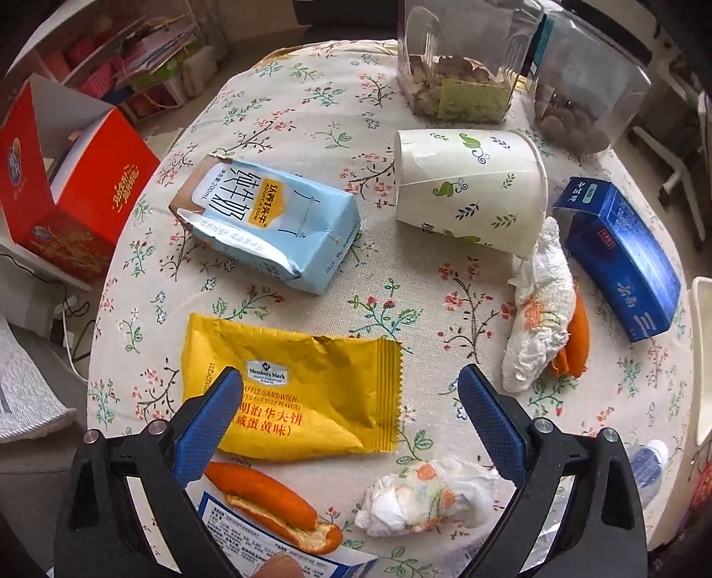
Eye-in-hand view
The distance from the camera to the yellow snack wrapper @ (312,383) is 5.0 inches.
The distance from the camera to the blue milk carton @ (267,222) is 5.5 inches.
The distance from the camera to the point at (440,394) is 5.2 inches.
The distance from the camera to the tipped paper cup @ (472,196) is 4.6 inches.
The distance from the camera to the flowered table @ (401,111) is 7.6 inches.
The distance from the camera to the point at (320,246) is 4.9 inches.
